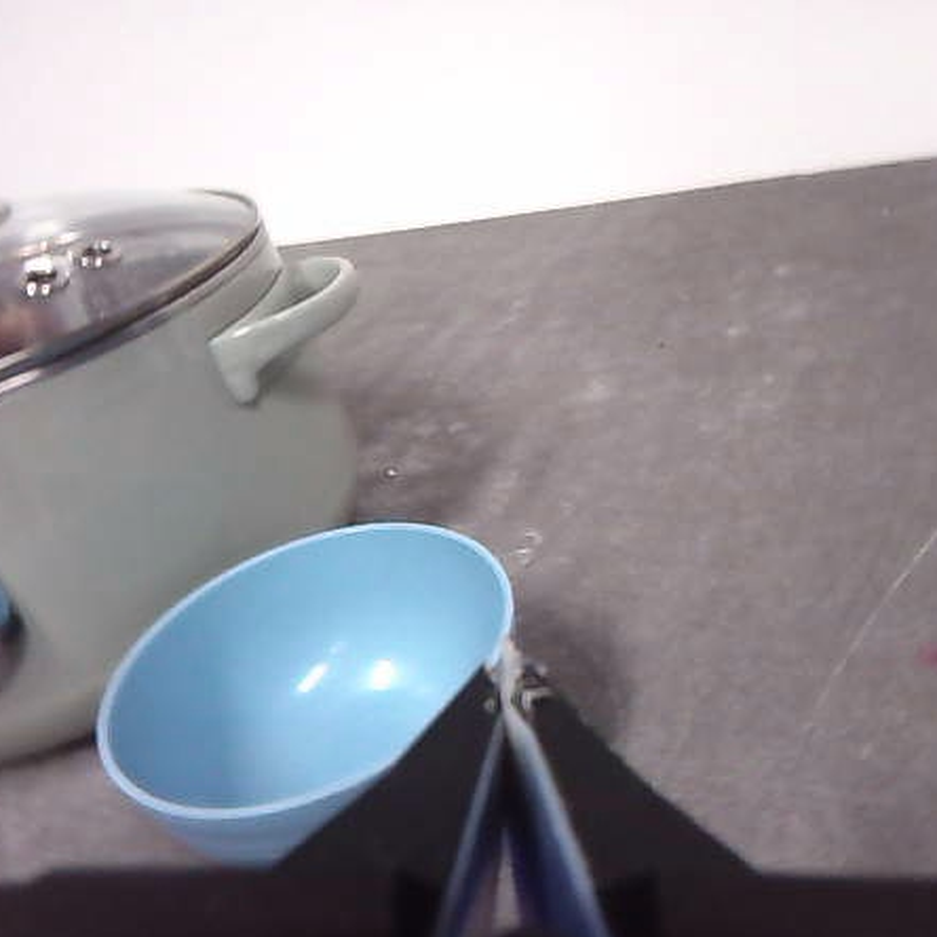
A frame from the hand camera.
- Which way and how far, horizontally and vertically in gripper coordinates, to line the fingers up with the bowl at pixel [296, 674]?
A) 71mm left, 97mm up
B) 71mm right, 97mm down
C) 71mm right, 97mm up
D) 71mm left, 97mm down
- D
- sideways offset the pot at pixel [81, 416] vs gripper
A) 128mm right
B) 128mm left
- B
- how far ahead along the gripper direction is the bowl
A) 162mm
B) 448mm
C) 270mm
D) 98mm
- A
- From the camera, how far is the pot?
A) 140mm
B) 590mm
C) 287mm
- C
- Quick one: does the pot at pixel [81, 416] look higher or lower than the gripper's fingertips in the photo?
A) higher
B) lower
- A
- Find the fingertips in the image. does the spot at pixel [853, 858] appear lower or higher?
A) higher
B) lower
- B
